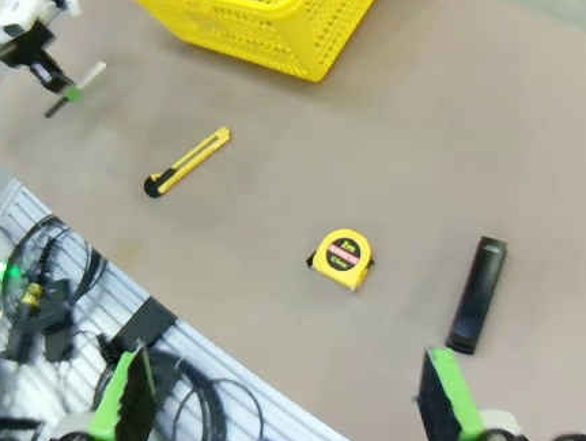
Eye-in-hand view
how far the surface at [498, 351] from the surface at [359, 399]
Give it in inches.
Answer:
6.1 in or so.
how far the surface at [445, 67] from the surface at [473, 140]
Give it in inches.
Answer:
4.5 in or so.
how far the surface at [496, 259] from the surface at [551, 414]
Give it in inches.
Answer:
6.9 in or so.
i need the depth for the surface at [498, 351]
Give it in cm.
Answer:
Maybe 47.5 cm.
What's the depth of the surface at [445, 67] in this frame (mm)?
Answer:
Looks like 605 mm.
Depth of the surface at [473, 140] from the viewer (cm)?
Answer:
56.1 cm, roughly.
